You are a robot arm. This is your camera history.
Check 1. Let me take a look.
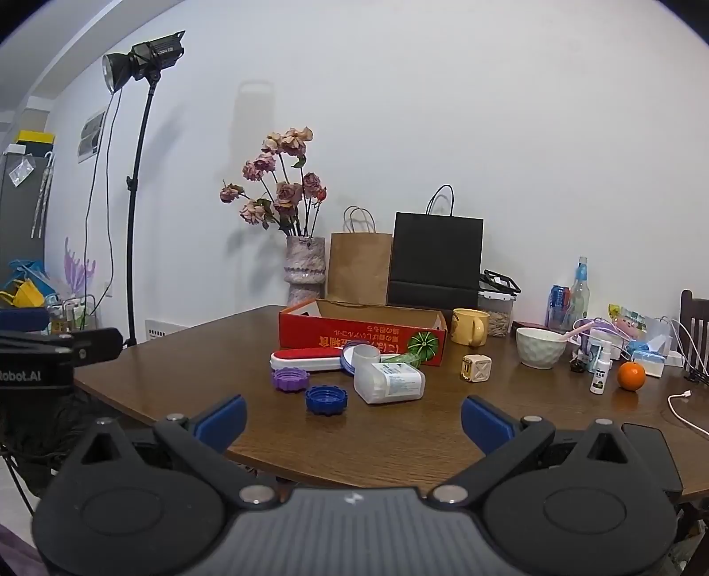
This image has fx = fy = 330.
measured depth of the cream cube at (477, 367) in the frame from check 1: 20.8 inches
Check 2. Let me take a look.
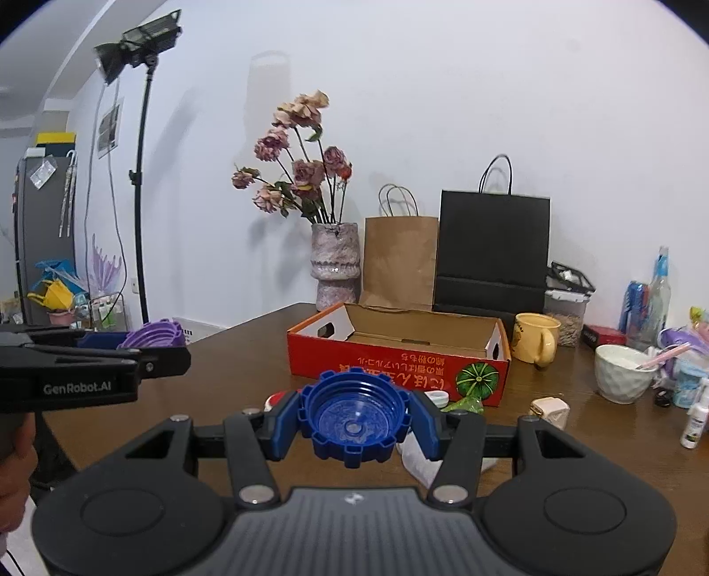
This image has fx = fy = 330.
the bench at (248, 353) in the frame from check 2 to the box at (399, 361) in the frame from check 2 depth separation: 6.0 inches
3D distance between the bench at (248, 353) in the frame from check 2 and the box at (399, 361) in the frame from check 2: 11.9 inches
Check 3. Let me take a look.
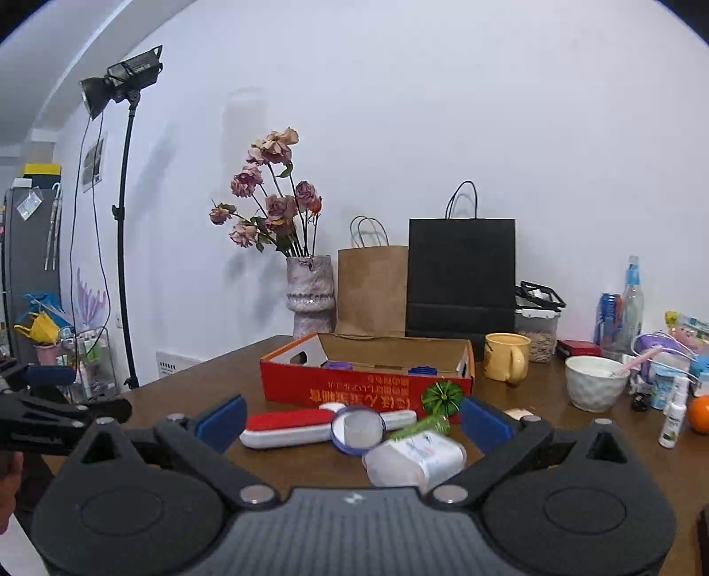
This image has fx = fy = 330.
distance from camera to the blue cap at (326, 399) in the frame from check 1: 16.0 inches
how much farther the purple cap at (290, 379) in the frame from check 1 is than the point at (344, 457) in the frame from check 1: 5.5 inches
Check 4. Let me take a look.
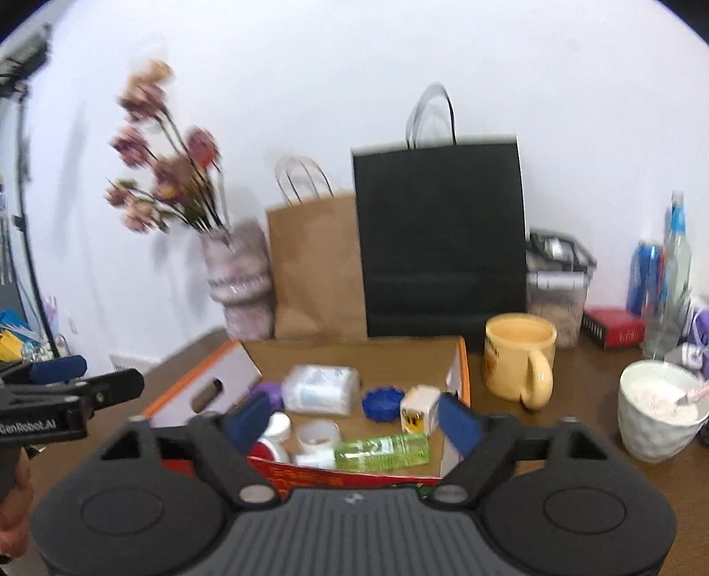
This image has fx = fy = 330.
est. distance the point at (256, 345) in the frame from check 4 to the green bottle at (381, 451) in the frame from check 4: 10.7 inches
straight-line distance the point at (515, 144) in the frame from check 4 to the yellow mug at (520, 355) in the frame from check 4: 11.3 inches
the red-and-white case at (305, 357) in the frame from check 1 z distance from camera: 20.8 inches
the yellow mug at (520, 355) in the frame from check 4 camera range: 13.7 inches
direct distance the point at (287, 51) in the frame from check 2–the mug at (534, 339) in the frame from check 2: 45.6 inches
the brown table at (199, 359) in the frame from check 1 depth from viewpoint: 21.6 inches
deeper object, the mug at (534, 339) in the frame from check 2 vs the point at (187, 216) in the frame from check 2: The point at (187, 216) in the frame from check 2
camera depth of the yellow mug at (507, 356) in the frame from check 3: 22.6 inches
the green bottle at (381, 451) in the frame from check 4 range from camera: 11.2 inches
